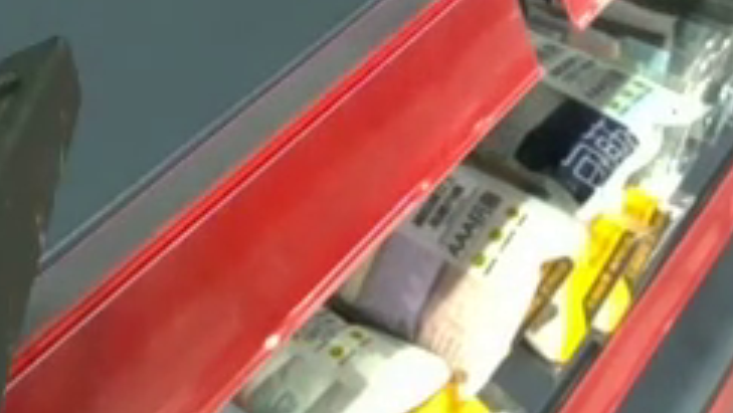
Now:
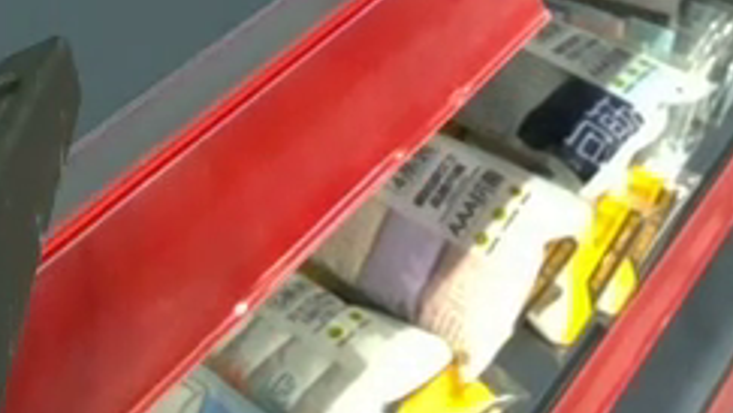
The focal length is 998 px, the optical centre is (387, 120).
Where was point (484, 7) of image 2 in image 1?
[481, 67]
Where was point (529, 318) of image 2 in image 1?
[526, 336]
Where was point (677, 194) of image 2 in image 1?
[671, 214]
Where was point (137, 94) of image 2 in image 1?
[155, 166]
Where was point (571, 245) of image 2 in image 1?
[567, 265]
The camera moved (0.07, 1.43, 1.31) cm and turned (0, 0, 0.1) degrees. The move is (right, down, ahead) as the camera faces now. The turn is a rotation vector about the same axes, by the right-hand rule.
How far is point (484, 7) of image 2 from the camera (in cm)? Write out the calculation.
Same point in image 1: (481, 67)
Lens distortion: small
With the camera's turn undone = (481, 67) rotated by (0, 0, -0.1) degrees = (481, 67)
Parallax in y = 67 - 7 = 60 px
Pixels from centre = 67 - 120 = -53 px
Depth = (focal length * move down - pixels from centre * move ahead) / parallax = (998 * 1.43 - (-53) * 1.31) / 60 = (1427.14 - (-69.43)) / 60 = 1496.57 / 60 = 24.9 cm
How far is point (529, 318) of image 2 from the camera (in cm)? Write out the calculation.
Same point in image 1: (526, 336)
Lens distortion: small
With the camera's turn undone = (526, 336) rotated by (0, 0, -0.1) degrees = (526, 336)
Parallax in y = 336 - 318 = 18 px
Pixels from centre = 336 - 120 = 216 px
Depth = (focal length * move down - pixels from centre * move ahead) / parallax = (998 * 1.43 - 216 * 1.31) / 18 = (1427.14 - 282.96) / 18 = 1144.18 / 18 = 63.6 cm
